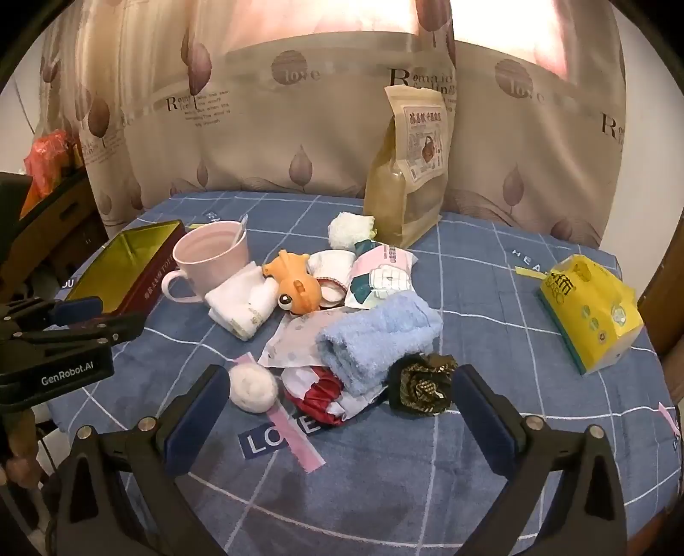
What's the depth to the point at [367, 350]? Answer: The distance between the lens and the point at [367, 350] is 18.8 centimeters.
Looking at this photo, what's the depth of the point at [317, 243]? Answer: The estimated depth of the point at [317, 243] from the camera is 40.9 centimeters.
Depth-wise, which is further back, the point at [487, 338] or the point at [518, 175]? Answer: Of the point at [487, 338] and the point at [518, 175], the one farther from the camera is the point at [518, 175].
